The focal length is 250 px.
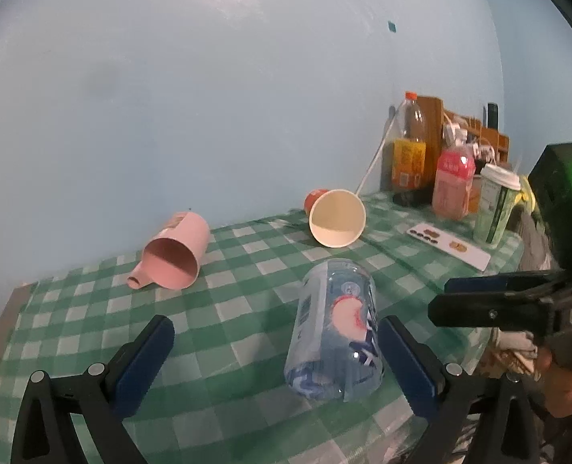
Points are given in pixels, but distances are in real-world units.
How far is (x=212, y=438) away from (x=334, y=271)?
167mm

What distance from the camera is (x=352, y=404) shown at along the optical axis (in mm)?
153

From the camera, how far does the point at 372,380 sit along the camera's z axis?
13.2 centimetres

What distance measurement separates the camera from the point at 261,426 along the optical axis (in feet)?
0.453

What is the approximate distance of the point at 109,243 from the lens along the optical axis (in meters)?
0.349

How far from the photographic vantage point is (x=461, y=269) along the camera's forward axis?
29.6 centimetres

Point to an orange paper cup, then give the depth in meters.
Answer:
[336,216], 0.394 meters

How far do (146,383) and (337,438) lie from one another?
140 mm

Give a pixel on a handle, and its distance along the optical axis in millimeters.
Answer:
[142, 276], 276 millimeters

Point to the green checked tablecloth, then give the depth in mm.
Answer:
(235, 327), 232 mm

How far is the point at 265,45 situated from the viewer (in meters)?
0.347

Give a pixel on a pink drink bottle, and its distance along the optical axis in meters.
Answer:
[453,183], 0.420 meters

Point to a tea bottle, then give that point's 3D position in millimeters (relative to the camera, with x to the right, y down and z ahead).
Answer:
(410,146), at (301, -207, 515)

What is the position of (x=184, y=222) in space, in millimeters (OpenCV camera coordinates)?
(-129, -13, 298)

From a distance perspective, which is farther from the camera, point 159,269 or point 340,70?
point 340,70

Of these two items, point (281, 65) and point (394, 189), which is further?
point (394, 189)

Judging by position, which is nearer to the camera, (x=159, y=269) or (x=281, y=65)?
(x=159, y=269)

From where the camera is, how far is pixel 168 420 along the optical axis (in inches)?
5.22

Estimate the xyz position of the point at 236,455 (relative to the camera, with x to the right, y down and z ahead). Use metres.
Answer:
(-0.032, 0.153, 0.115)

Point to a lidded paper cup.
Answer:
[496,207]

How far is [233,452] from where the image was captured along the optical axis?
0.384 feet

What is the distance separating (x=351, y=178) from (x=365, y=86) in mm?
227

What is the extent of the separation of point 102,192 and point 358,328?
40.3cm
